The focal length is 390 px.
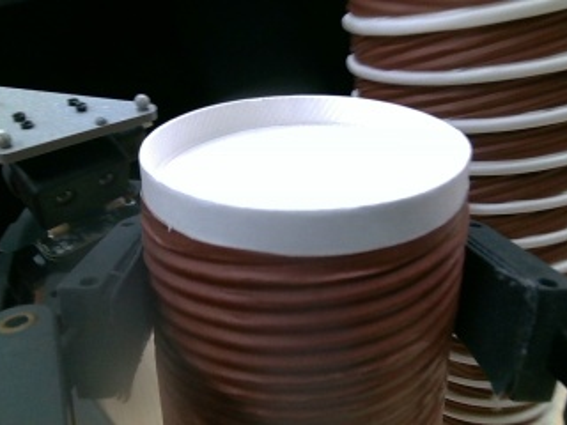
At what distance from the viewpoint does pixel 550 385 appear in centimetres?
7.5

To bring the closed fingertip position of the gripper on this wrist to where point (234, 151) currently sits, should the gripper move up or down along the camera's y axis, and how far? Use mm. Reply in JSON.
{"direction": "up", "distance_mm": 19}

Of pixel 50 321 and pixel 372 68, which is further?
pixel 372 68

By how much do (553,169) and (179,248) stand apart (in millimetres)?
114

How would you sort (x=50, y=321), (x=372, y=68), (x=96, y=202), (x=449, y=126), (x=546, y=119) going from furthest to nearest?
(x=96, y=202)
(x=372, y=68)
(x=546, y=119)
(x=449, y=126)
(x=50, y=321)

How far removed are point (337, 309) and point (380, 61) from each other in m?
0.10

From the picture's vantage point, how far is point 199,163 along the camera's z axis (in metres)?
0.07

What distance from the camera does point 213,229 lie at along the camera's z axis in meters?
0.06

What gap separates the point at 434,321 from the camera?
0.238 feet

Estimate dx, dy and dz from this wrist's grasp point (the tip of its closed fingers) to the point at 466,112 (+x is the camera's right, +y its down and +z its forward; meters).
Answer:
(0.052, -0.036, 0.005)

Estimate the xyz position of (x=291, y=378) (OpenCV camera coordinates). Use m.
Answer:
(0.001, 0.028, 0.065)

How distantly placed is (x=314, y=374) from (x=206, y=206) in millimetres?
34

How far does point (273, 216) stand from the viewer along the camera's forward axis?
0.188ft

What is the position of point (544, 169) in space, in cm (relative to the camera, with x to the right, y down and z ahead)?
(7.7, -1.3, 11.7)

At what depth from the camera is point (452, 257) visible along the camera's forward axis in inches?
2.81

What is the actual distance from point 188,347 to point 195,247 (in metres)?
0.02

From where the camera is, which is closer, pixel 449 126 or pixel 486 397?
pixel 449 126

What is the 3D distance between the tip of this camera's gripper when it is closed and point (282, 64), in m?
1.06

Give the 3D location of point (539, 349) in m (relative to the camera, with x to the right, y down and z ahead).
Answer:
(0.046, 0.025, 0.072)

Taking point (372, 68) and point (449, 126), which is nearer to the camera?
point (449, 126)

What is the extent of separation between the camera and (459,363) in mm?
163

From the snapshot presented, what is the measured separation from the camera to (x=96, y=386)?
68 millimetres

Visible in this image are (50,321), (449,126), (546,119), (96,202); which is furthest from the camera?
(96,202)

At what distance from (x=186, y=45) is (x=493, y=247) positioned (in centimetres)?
121.8

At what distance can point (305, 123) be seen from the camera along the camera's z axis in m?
0.10

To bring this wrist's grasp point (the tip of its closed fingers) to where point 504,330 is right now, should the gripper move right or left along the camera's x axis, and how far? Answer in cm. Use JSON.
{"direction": "right", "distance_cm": 4.0}

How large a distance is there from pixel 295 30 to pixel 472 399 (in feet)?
3.42
